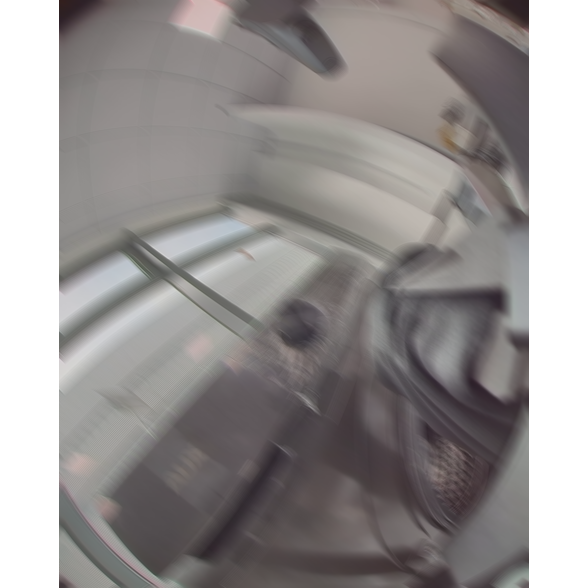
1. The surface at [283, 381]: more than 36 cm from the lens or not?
No
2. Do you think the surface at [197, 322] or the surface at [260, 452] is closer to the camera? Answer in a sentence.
Of the surface at [197, 322] and the surface at [260, 452], the lower depth value goes to the surface at [260, 452].
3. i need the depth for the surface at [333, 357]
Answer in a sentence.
Along the camera's viewing axis, the surface at [333, 357] is 19.7 cm out.
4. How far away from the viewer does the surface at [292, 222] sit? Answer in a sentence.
The range from the camera to the surface at [292, 222] is 201.1 cm.
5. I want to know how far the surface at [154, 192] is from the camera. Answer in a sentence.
Seen from the camera, the surface at [154, 192] lies at a depth of 144.1 cm.
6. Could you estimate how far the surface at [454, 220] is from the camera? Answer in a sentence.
From the lens, the surface at [454, 220] is about 156.7 cm away.
